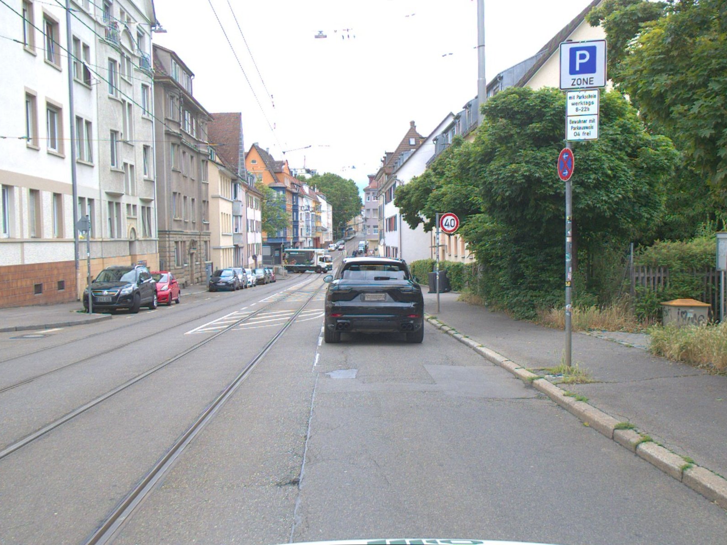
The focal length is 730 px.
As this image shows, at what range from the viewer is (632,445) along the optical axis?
641 centimetres

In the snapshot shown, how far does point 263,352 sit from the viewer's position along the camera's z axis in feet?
43.8

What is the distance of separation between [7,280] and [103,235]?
1015 cm

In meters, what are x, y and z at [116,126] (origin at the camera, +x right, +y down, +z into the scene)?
(-12.03, -6.82, 36.18)

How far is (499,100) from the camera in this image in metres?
15.8

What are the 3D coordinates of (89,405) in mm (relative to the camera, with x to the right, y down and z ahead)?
(-3136, 1447, 8509)

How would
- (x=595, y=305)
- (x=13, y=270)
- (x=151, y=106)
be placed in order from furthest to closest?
(x=151, y=106) → (x=13, y=270) → (x=595, y=305)

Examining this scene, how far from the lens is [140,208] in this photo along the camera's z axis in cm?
4136

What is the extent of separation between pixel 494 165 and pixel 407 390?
7.89m

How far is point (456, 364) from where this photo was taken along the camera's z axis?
11.6 metres

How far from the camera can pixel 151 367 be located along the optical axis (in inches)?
455

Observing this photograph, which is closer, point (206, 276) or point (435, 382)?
point (435, 382)

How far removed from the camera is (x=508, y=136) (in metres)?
15.5

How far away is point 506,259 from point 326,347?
7.40m

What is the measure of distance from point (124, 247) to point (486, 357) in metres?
29.6

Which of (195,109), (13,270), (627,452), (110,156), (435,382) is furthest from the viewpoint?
(195,109)

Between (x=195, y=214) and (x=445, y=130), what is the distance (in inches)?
830

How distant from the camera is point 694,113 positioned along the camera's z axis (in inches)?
275

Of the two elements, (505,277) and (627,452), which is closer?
(627,452)

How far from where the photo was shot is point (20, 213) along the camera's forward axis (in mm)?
26030

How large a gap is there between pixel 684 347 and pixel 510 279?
9.91m

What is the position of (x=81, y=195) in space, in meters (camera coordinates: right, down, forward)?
(-12.23, -3.18, 32.26)

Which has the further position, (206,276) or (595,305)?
(206,276)
